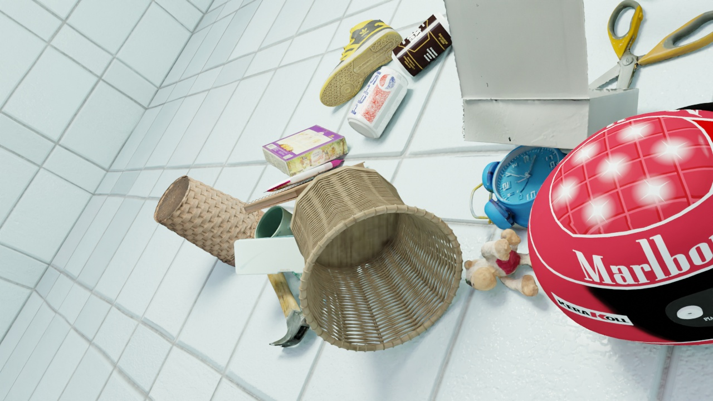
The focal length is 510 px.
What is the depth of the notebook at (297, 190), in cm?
100.6
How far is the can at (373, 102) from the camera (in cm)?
105.6
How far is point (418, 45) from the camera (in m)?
1.019
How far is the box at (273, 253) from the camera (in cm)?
92.3
